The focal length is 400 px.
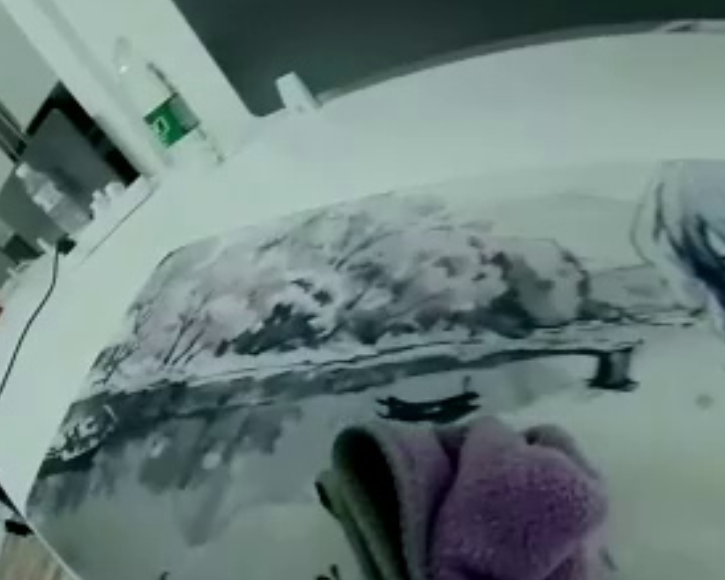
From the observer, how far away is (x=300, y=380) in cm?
19.9

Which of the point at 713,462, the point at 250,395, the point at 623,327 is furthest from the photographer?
the point at 250,395

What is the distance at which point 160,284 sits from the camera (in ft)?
1.311

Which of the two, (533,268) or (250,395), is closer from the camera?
(533,268)

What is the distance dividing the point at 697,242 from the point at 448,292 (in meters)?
0.118

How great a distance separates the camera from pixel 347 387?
179 millimetres

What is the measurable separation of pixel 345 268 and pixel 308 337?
5.2 centimetres

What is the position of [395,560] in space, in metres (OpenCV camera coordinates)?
(0.006, 0.062, 0.079)

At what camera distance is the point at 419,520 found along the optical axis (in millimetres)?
83

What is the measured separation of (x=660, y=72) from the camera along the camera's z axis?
0.271 m

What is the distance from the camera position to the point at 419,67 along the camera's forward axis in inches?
19.52

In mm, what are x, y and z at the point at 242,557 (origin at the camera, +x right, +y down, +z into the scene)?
(-56, 108, 143)

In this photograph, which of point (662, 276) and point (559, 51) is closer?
point (662, 276)

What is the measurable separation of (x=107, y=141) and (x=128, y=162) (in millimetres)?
68

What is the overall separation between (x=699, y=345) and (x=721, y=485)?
0.054 meters

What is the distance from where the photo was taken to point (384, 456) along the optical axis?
0.309 ft

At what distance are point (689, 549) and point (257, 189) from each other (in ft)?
1.493

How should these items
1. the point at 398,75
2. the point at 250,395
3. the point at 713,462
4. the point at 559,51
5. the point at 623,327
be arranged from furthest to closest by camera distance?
the point at 398,75 → the point at 559,51 → the point at 250,395 → the point at 623,327 → the point at 713,462

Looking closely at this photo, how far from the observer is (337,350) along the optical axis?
0.200m

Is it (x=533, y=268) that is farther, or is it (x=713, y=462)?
(x=533, y=268)

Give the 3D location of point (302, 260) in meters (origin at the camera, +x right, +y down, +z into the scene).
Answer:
(-0.040, -0.020, 0.280)

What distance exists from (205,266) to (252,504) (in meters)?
0.253

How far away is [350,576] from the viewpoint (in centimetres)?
11.7
